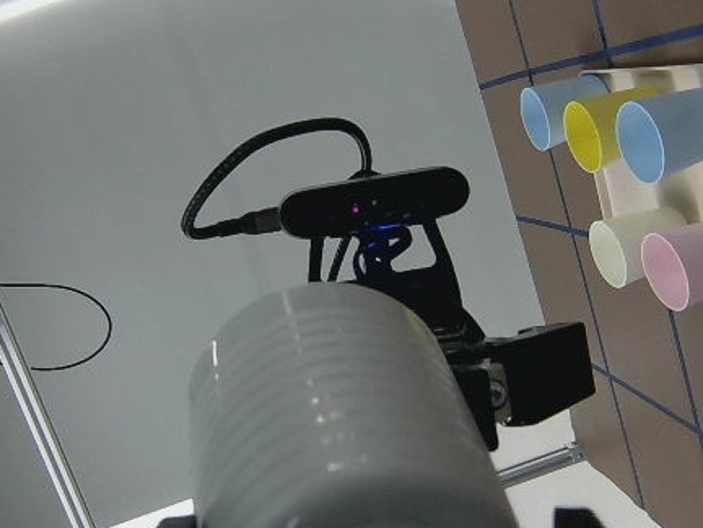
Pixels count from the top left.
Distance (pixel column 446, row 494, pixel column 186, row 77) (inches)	79.9
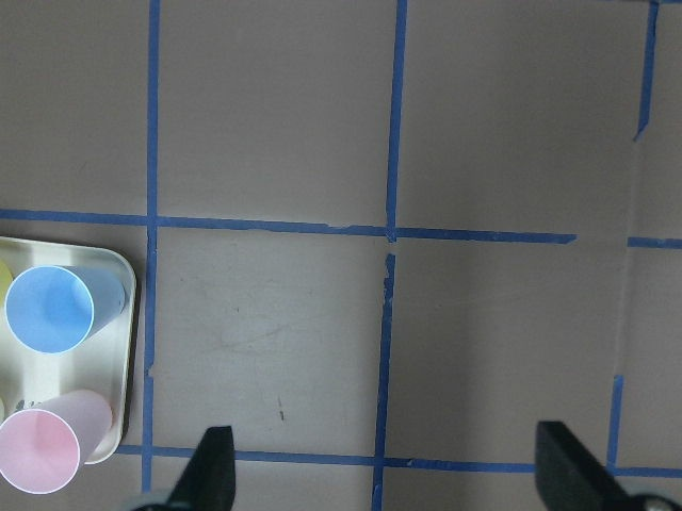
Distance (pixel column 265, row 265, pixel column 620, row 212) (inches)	14.2
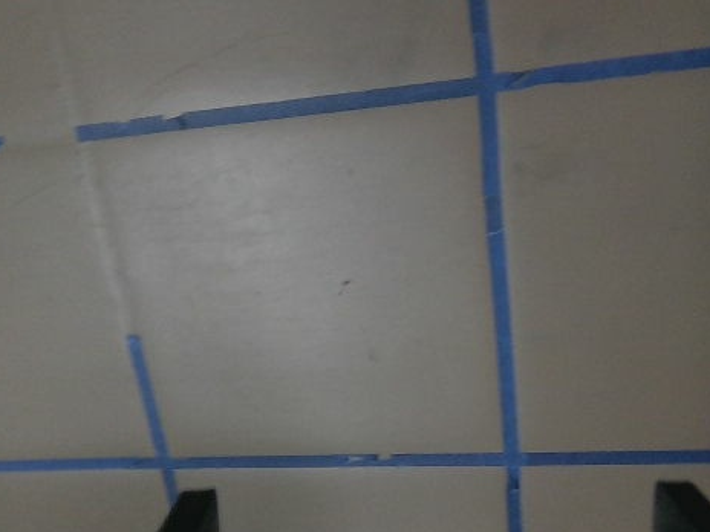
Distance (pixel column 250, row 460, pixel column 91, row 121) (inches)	9.9
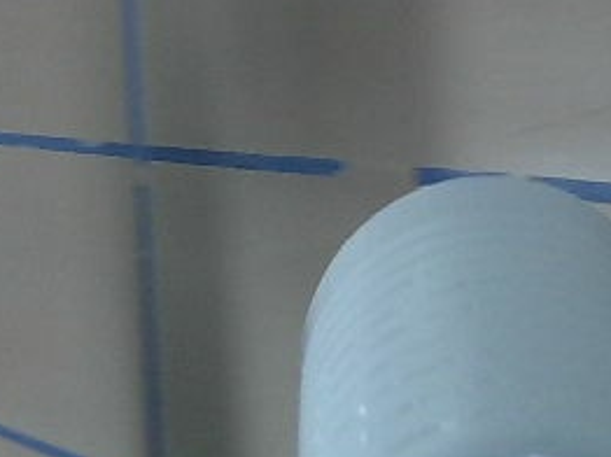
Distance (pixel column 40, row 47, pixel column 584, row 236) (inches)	27.5
